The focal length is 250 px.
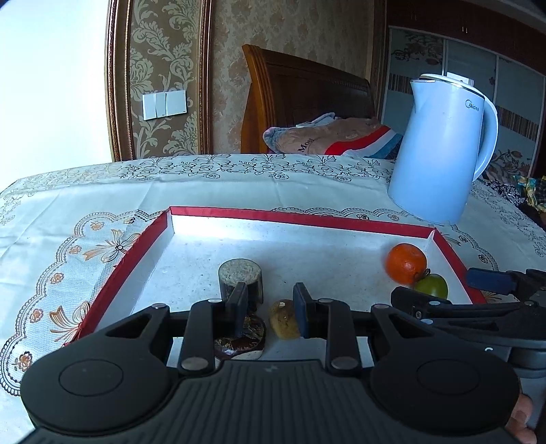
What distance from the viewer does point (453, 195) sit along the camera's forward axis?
1.090ft

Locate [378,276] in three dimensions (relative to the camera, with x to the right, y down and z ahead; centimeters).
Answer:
(10.9, 5.0, 23.8)

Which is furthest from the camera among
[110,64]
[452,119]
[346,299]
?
[110,64]

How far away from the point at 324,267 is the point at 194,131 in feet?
2.83

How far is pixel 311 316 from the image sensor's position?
0.10 meters

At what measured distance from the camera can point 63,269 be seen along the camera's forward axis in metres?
0.21

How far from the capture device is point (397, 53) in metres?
2.63

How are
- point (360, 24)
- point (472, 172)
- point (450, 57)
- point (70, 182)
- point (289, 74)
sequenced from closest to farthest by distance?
1. point (472, 172)
2. point (70, 182)
3. point (289, 74)
4. point (360, 24)
5. point (450, 57)

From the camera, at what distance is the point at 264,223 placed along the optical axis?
0.893 feet

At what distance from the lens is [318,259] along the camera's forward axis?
0.849ft

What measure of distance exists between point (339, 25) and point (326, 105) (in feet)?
2.63

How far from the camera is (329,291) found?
0.728 feet

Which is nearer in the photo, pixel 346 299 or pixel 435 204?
pixel 346 299

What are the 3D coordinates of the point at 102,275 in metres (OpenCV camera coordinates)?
(-0.168, 0.048, 0.212)

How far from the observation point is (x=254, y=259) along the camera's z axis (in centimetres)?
25.4

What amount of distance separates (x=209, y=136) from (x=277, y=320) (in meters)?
0.96

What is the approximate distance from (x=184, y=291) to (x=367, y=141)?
136.1 centimetres

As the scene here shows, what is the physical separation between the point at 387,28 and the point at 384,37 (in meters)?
0.53

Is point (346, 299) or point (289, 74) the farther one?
point (289, 74)

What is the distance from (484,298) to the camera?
0.555ft

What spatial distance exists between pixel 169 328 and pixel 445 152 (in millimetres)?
406

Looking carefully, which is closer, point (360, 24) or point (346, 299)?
point (346, 299)

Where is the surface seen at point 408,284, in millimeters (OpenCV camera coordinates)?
(135, 56, 220)
